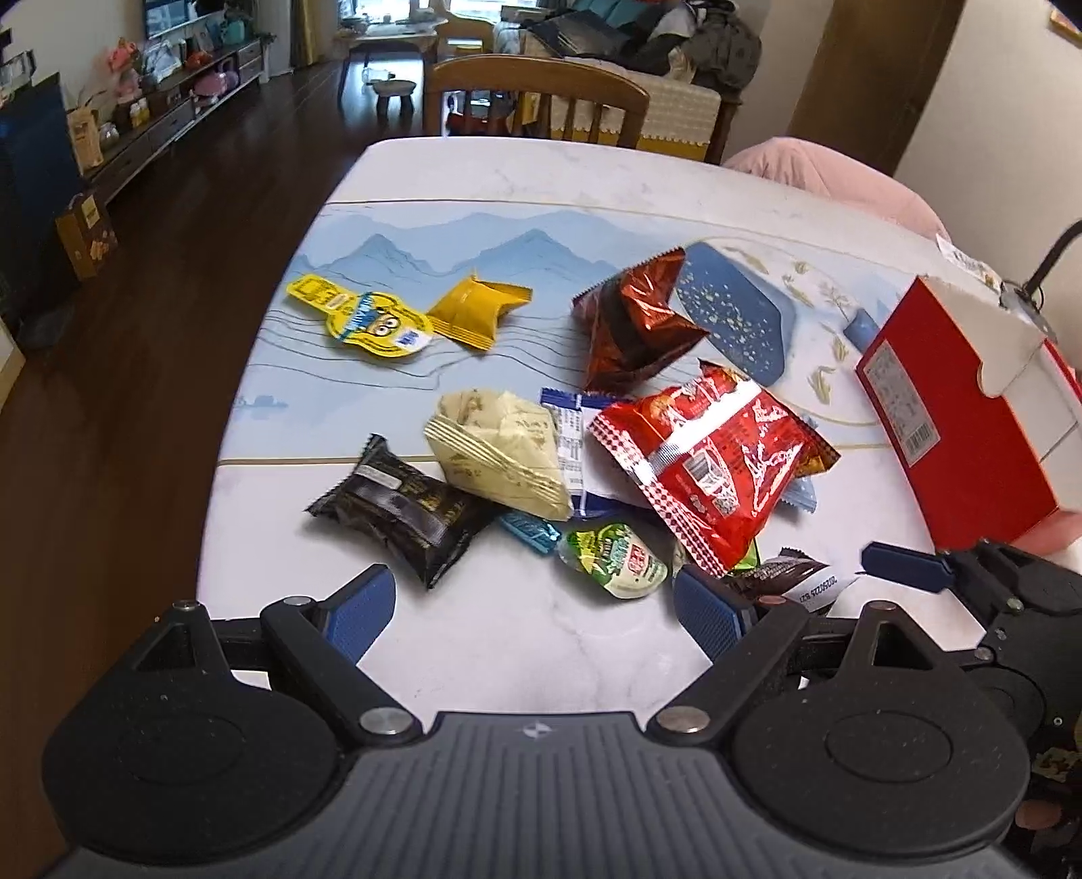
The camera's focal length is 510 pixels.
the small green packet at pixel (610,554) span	4.8cm.
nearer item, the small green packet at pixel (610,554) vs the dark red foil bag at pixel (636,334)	The small green packet.
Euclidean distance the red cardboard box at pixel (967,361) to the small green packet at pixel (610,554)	28.3cm.
